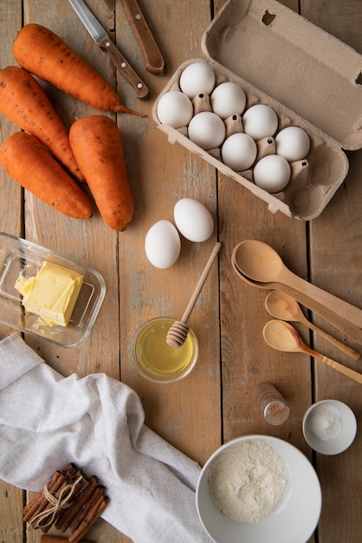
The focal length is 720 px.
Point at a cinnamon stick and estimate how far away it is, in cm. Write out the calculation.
Location: (77, 489)
Edge pixels: (42, 531), (81, 472)
Size in the image = sqrt((81 - 42)^2 + (531 - 472)^2) = 71 px
Physical size ≈ 8.7 cm
Depth = focal length * physical size / size in the image = 720 * 8.7 / 71 = 88.2 cm
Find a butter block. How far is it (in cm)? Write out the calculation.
Location: (50, 293)
Edge pixels: (15, 287), (77, 296)
Size in the image = sqrt((77 - 15)^2 + (296 - 287)^2) = 63 px
Physical size ≈ 7.6 cm
Depth = focal length * physical size / size in the image = 720 * 7.6 / 63 = 86.9 cm
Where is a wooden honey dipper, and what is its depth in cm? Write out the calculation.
Location: (181, 324)
Edge pixels: (171, 346), (219, 242)
Size in the image = sqrt((219 - 171)^2 + (346 - 242)^2) = 115 px
Physical size ≈ 13.4 cm
Depth = focal length * physical size / size in the image = 720 * 13.4 / 115 = 83.9 cm
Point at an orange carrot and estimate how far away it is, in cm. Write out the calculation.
Location: (64, 68)
Edge pixels: (17, 35), (144, 116)
Size in the image = sqrt((144 - 17)^2 + (116 - 35)^2) = 151 px
Physical size ≈ 18.6 cm
Depth = focal length * physical size / size in the image = 720 * 18.6 / 151 = 88.7 cm
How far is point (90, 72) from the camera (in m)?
0.896
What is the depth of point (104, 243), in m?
0.915
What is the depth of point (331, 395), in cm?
90.5
